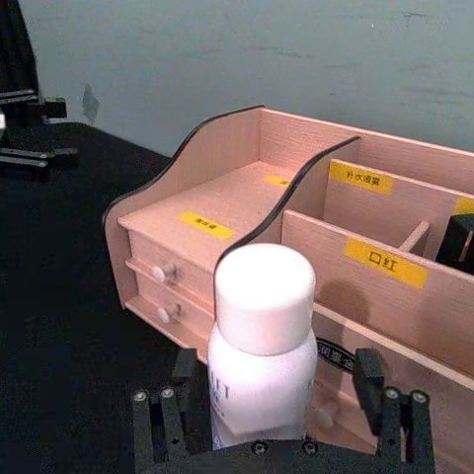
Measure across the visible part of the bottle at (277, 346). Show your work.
Physical size ~ 4.2 cm
Edge pixels: (208, 346), (317, 346)
Size in the image = 317 - 208 = 109 px
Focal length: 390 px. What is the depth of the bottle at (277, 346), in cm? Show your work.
Distance = focal length * physical size / size in the image = 390 * 4.2 / 109 = 15.0 cm
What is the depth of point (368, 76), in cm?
38.5
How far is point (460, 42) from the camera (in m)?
0.322
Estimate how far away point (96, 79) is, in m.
0.728
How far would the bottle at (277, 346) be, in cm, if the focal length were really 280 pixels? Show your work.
Distance = focal length * physical size / size in the image = 280 * 4.2 / 109 = 10.8 cm
